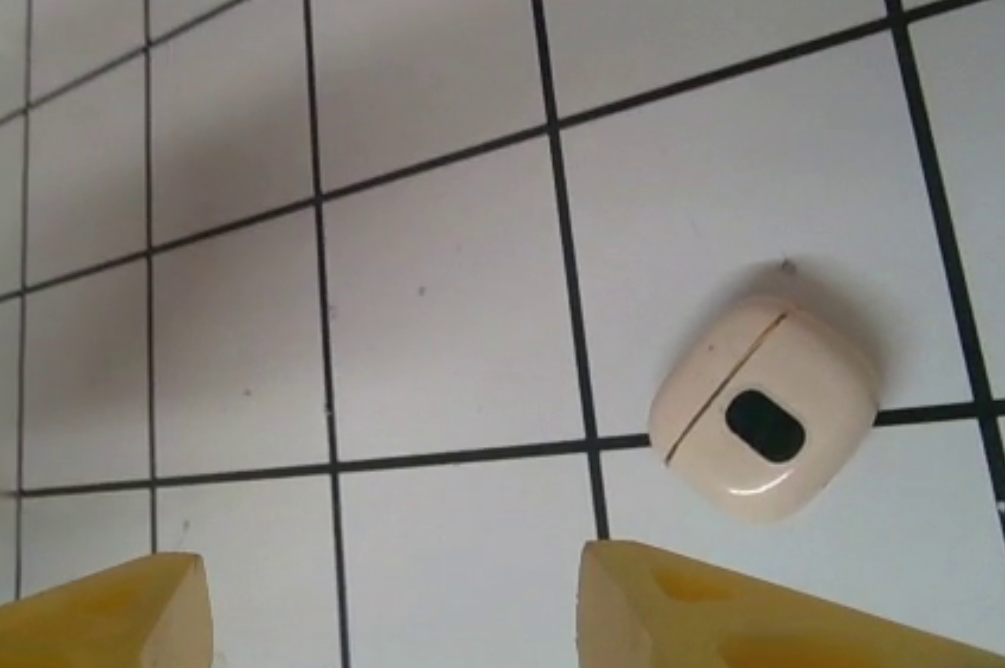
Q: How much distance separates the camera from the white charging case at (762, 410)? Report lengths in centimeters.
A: 22.5 cm
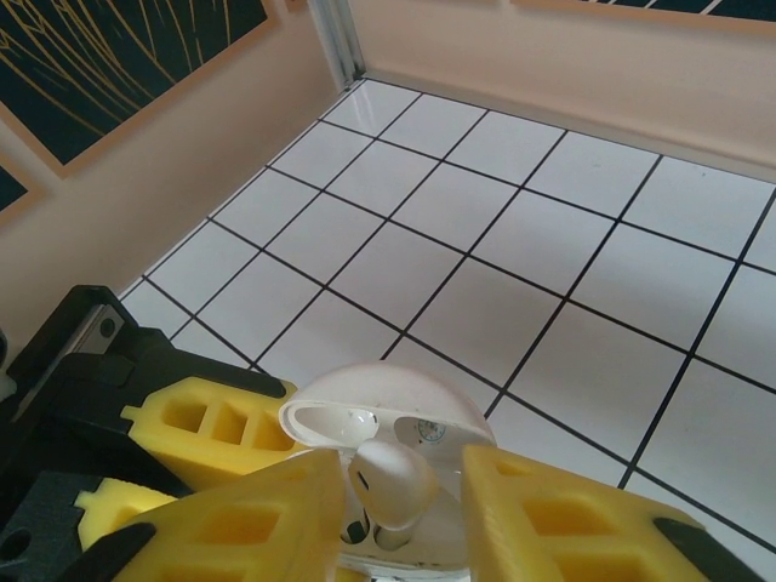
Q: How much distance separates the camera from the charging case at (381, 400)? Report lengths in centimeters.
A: 9.8 cm
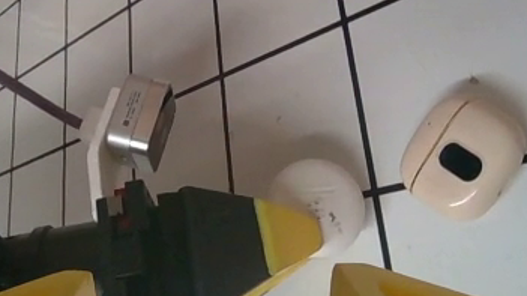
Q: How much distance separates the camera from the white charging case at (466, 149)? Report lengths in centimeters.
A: 25.6 cm
